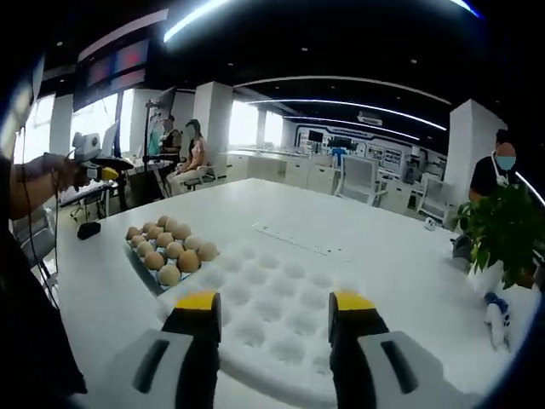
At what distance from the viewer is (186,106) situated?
12.887 ft

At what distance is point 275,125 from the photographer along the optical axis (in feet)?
20.412

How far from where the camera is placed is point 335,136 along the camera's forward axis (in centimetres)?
516.7

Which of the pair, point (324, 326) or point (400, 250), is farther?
point (400, 250)

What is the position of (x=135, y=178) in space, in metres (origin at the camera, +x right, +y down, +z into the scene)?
(-1.755, -0.391, 1.729)

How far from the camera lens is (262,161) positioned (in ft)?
11.315

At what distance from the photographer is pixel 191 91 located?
383.0 centimetres

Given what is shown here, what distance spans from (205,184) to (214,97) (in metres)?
2.779

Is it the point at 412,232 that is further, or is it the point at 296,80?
the point at 296,80

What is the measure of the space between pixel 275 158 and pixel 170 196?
6.442 feet

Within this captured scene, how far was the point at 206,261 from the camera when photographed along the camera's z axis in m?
0.309

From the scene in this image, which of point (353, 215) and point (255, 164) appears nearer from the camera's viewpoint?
point (353, 215)

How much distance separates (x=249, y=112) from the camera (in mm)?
5589

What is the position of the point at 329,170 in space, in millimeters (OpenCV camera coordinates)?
(773, -554, 2444)

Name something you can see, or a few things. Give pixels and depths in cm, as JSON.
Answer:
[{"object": "desk", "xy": [357, 233], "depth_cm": 54.4}, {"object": "empty tray", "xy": [282, 307], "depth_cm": 23.1}]

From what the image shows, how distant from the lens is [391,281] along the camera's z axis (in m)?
0.322

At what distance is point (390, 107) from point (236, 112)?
15.382ft

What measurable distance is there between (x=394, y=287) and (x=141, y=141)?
15.987ft
